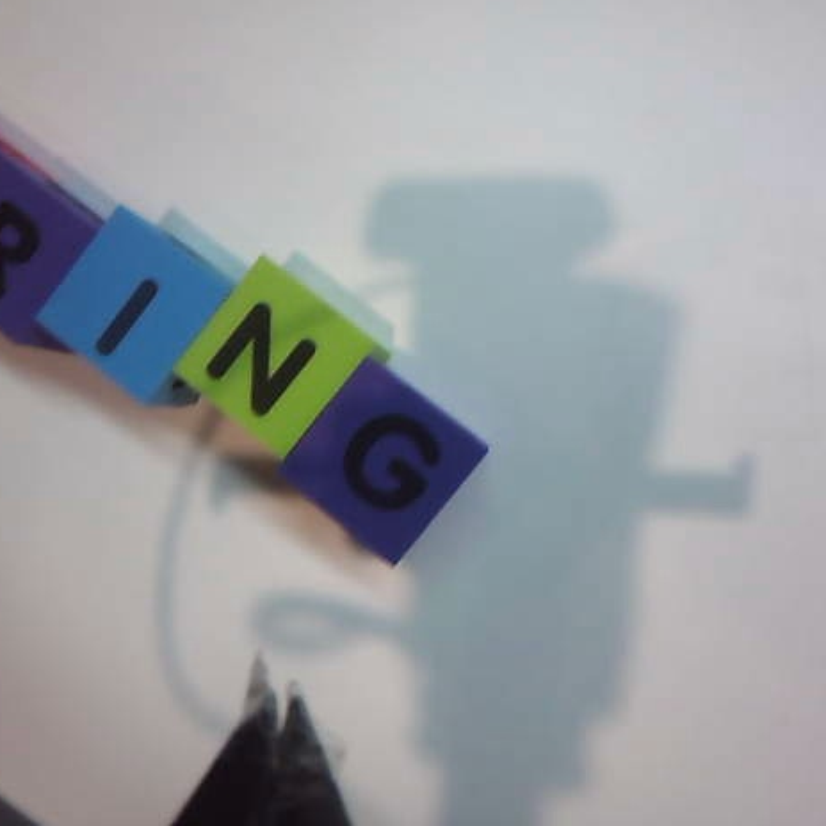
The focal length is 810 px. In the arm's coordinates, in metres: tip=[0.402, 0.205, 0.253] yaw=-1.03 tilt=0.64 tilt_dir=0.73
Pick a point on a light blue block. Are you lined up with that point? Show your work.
Light blue block: pixel (136, 299)
Spot straight below the gripper: (405, 552)
Error right in the image ≈ -0.092 m
Error up in the image ≈ 0.082 m
Image right, in the arm's axes = (cos(yaw), sin(yaw)) = (cos(-1.03), sin(-1.03)) = (0.515, -0.857)
Image up, in the arm's axes = (-sin(yaw), cos(yaw)) = (0.857, 0.515)
Move = error right * image right + error up * image up = -0.092 * (0.515, -0.857) + 0.082 * (0.857, 0.515) = (0.023, 0.121) m
New position = tip + move = (0.402, 0.205) + (0.023, 0.121) = (0.425, 0.326) m
Distance to move = sqrt(0.023^2 + 0.121^2) = 0.123 m
Lined up (within 0.02 m)? 0.123 >= 0.02, so no
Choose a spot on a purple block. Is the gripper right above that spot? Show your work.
Purple block: pixel (385, 456)
Spot straight below the gripper: (405, 552)
Error right in the image ≈ -0.007 m
Error up in the image ≈ 0.031 m
Image right, in the arm's axes = (cos(yaw), sin(yaw)) = (cos(-1.03), sin(-1.03)) = (0.515, -0.857)
Image up, in the arm's axes = (-sin(yaw), cos(yaw)) = (0.857, 0.515)
Move = error right * image right + error up * image up = -0.007 * (0.515, -0.857) + 0.031 * (0.857, 0.515) = (0.023, 0.022) m
New position = tip + move = (0.402, 0.205) + (0.023, 0.022) = (0.425, 0.227) m
Distance to move = sqrt(0.023^2 + 0.022^2) = 0.032 m
Lined up (within 0.02 m)? 0.032 >= 0.02, so no
